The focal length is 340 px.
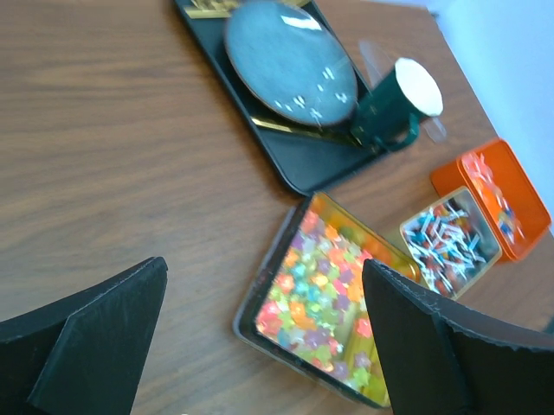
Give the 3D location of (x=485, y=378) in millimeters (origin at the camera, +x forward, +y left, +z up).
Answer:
(62, -38, -31)

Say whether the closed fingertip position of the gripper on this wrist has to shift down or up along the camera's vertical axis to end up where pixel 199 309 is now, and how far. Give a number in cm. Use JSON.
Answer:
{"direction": "down", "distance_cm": 7.1}

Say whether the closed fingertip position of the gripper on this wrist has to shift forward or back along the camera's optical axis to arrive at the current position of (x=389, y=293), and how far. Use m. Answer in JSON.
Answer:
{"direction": "back", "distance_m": 0.035}

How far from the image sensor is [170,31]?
0.418 metres

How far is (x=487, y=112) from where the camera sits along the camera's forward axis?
807 mm

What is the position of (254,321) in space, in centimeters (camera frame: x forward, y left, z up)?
(29.0, 2.4, -9.6)

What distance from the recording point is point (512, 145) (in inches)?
30.82

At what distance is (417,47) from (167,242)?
0.664 m

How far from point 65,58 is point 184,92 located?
0.122 meters

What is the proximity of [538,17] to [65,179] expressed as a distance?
90.2 cm

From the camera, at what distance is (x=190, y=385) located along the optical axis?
0.978 feet

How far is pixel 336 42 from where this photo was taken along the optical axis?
52.9cm

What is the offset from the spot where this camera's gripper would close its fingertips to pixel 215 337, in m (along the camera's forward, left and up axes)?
(0.173, 0.056, -0.098)

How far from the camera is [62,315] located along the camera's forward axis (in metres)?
0.083

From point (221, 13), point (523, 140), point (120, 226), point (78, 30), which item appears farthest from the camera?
point (523, 140)

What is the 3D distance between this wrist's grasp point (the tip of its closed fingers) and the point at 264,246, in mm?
233

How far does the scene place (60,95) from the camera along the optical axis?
329mm

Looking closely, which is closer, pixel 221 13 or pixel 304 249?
pixel 304 249

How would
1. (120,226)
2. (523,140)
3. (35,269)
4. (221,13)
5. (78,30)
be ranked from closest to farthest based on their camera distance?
(35,269) < (120,226) < (78,30) < (221,13) < (523,140)

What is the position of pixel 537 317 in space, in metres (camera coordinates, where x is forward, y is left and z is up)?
(0.585, -0.447, -0.189)

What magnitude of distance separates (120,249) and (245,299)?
0.422 ft

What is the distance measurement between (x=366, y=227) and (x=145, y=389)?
27.4cm

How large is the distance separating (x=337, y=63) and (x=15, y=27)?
0.401 meters

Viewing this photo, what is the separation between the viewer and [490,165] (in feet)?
2.148

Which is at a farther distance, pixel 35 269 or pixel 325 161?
pixel 325 161

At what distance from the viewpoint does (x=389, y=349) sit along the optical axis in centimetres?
11.3

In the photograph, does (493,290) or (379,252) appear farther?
(493,290)
